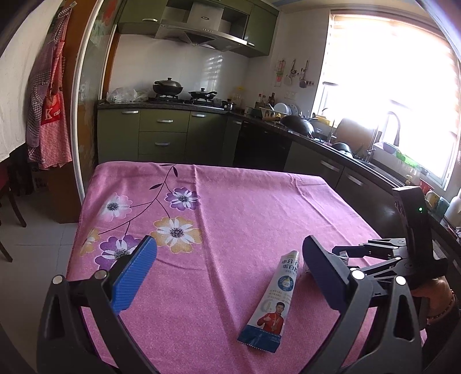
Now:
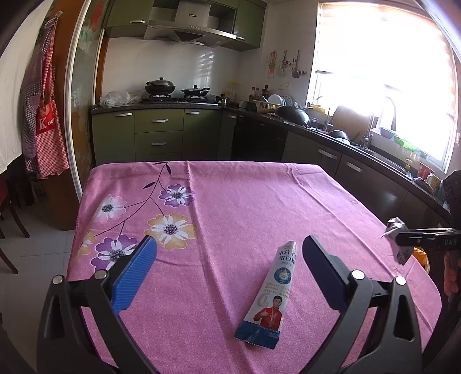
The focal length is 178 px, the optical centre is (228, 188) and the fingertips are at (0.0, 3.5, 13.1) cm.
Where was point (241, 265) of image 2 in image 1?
[245, 271]
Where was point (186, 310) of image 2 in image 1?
[191, 313]
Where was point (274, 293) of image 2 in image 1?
[277, 299]
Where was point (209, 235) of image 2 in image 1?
[214, 241]
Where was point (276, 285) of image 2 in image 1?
[279, 292]
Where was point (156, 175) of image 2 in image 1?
[162, 176]
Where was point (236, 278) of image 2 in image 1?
[239, 284]
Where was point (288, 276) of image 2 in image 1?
[291, 284]
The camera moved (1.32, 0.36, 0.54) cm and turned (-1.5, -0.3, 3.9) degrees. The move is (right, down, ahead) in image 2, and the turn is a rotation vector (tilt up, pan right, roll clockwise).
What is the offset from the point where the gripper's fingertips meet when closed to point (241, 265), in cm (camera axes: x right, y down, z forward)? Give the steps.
In image 1: (245, 271)
Lens distortion: too large to triangulate
Estimated depth ≈ 19.9 cm
Right of the camera ≈ 1.5 cm
Down from the camera ≈ 9.2 cm
From the fingertips = (right, down, depth) - fingertips = (1.5, 9.2, 19.9) - (0.0, 3.5, 13.1) = (1.5, 5.7, 6.8) cm
If I closed now, would that point be between the fingertips? no
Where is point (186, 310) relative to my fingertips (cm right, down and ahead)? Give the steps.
In image 1: (191, 313)
Lens distortion: too large to triangulate
Estimated depth ≈ 13.8 cm
Right of the camera ≈ -4.0 cm
Down from the camera ≈ 11.8 cm
From the fingertips = (right, down, depth) - fingertips = (-4.0, 11.8, 13.8) - (0.0, 3.5, 13.1) = (-4.0, 8.3, 0.7) cm
If I closed now, would that point be between the fingertips? no
